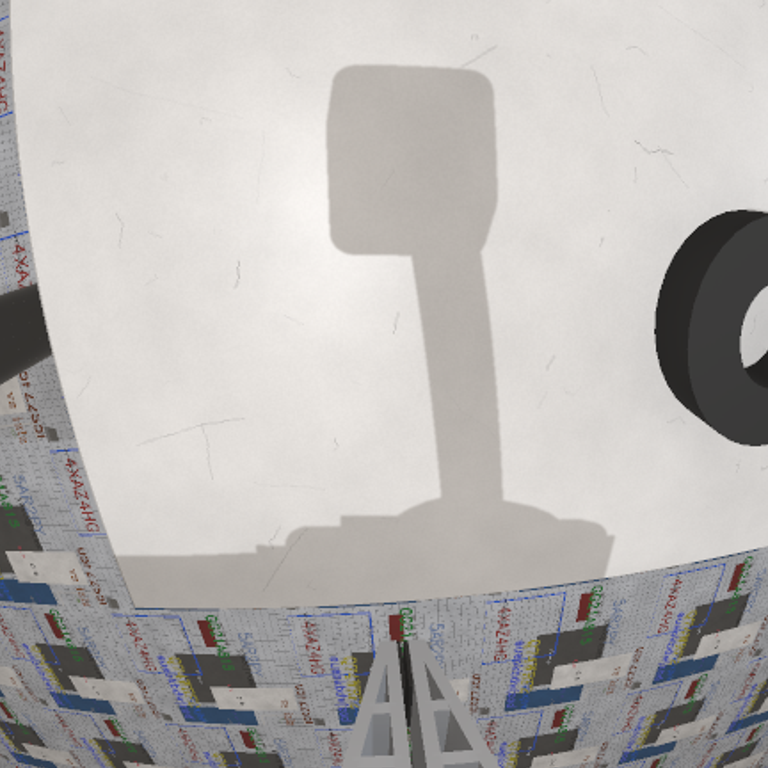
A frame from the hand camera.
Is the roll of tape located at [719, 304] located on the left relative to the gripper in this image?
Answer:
No
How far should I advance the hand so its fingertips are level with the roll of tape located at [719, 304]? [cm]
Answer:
2.6cm
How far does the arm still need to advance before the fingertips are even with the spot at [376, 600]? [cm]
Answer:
5.2cm
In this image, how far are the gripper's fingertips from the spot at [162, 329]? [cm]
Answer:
10.8cm
